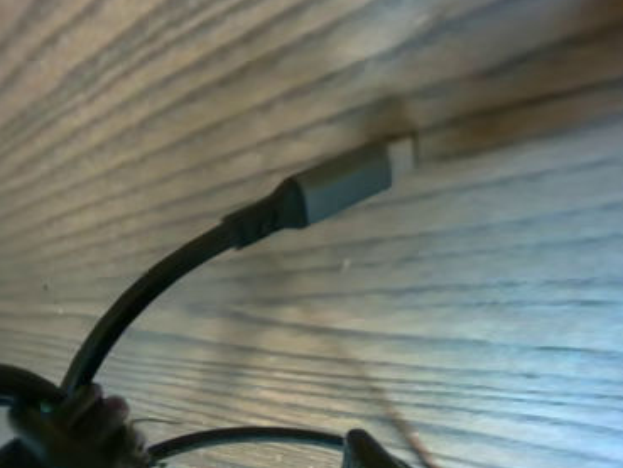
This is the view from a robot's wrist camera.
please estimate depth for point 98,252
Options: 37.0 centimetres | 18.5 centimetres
18.5 centimetres
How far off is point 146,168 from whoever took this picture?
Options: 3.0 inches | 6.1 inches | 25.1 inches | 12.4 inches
6.1 inches
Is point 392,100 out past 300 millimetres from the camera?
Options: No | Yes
No
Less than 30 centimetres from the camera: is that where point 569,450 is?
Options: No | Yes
Yes
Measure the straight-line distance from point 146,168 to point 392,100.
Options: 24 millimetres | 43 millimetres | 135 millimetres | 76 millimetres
76 millimetres
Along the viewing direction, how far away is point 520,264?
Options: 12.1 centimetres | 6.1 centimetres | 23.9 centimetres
12.1 centimetres
